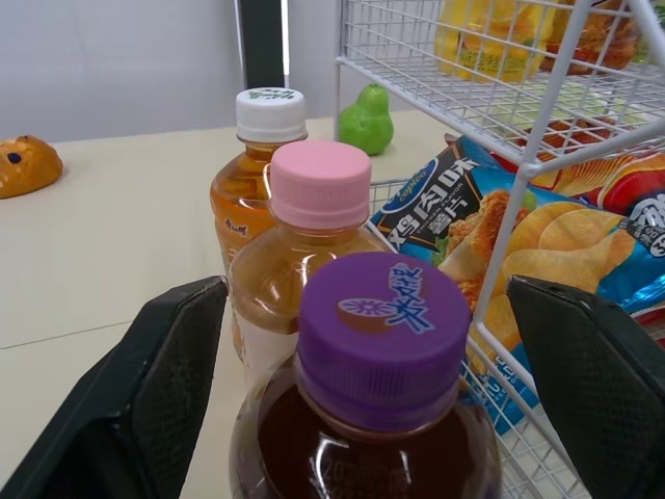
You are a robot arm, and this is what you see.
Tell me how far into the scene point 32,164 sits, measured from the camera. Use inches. Approximately 16.5 inches
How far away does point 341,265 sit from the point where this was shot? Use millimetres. Approximately 76 millimetres
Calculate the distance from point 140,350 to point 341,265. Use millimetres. Approximately 36 millimetres
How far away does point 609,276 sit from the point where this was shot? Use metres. Approximately 0.187 metres
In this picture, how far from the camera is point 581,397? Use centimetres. Approximately 7.2 centimetres
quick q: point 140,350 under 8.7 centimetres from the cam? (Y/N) Y
